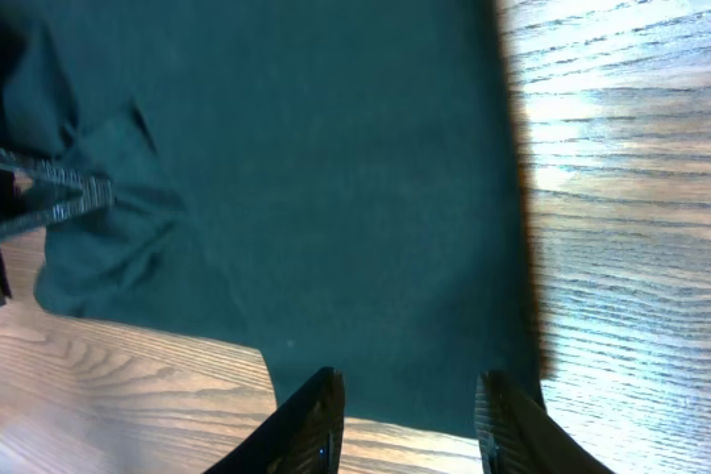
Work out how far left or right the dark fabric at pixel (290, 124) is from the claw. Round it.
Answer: Probably 5cm to the left.
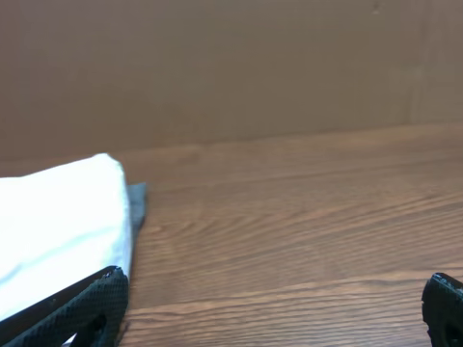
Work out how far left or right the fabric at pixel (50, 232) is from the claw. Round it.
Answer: Probably 22cm to the left.
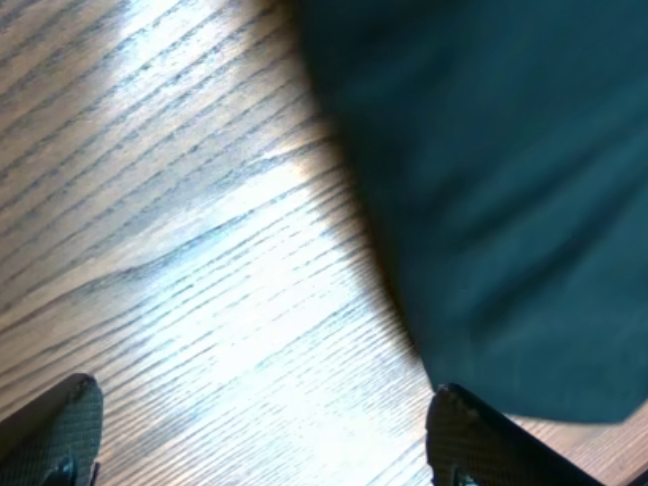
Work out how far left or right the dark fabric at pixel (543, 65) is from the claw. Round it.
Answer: Probably 10cm to the right.
